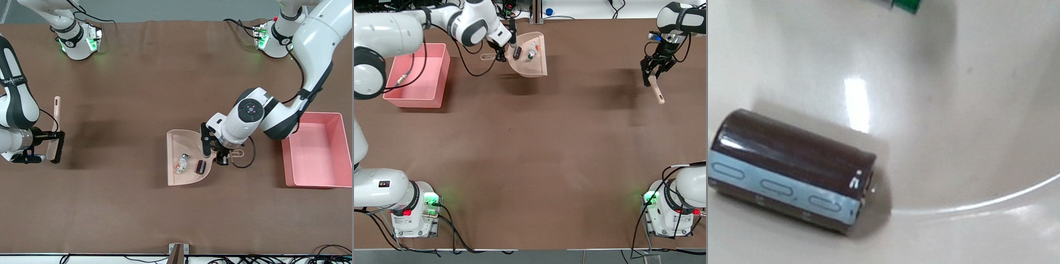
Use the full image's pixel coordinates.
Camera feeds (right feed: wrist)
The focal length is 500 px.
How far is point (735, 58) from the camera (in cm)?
24.2
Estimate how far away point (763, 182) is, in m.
0.242
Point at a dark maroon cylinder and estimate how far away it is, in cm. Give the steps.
Pixel: (792, 171)
Edge pixels: (712, 144), (865, 197)
Size in pixels = sqrt((865 - 712)^2 + (197 - 144)^2) = 162 px
True size: about 7.6 cm
Distance = focal length * true size / size in pixels = 500 * 7.6 / 162 = 23.5 cm
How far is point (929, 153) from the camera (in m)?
0.267
